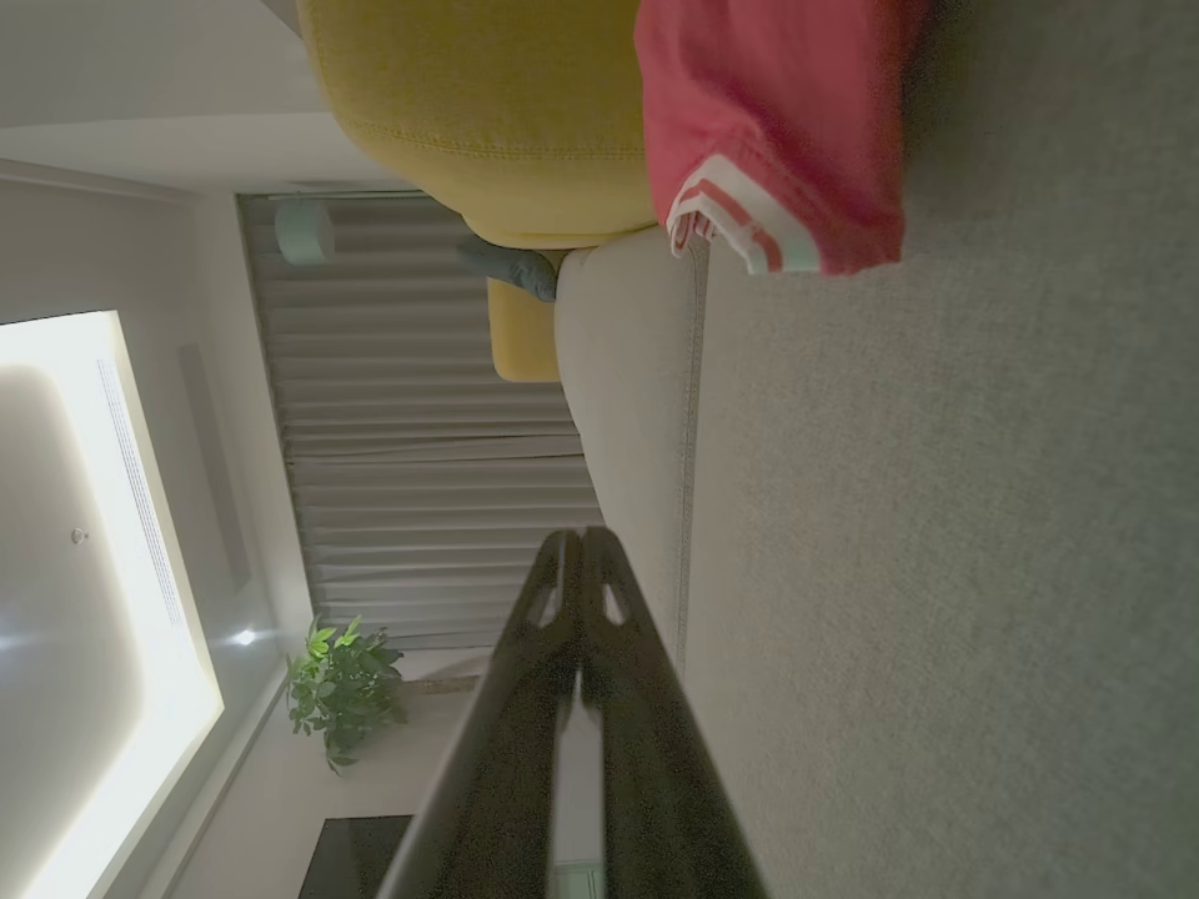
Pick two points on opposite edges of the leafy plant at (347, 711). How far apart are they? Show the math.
Actual size ≈ 73.3 cm
Edge pixels: (342, 633), (351, 763)
Size in pixels = √((351 − 342)² + (763 − 633)²) = 130 px
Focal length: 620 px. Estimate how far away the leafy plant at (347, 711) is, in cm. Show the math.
Distance = focal length × actual size ÷ size in pixels = 620 × 73.3 ÷ 130 = 349.6 cm
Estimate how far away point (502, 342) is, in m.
2.898
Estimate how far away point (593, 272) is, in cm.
133.0
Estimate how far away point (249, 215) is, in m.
3.482
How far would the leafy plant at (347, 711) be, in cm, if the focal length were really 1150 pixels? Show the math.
Distance = focal length × actual size ÷ size in pixels = 1150 × 73.3 ÷ 130 = 648.4 cm
